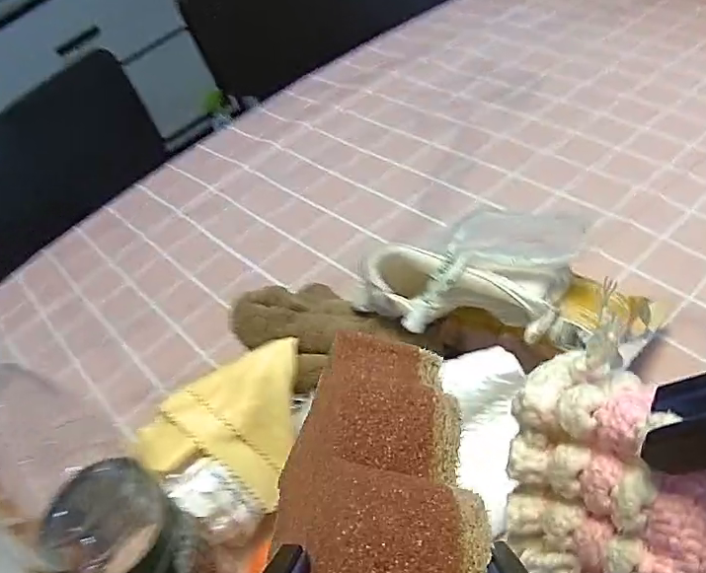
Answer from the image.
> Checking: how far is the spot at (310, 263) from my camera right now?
I'd estimate 55 cm.
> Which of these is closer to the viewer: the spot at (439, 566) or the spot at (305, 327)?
That's the spot at (439, 566).
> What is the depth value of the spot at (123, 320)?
About 57 cm.
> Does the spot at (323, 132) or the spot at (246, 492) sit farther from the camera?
The spot at (323, 132) is further away.
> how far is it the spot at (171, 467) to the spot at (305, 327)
Somewhere around 11 cm.
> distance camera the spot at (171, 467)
It's about 36 cm away.
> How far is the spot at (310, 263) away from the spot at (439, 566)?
44 cm
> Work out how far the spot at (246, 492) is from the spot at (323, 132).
approx 42 cm
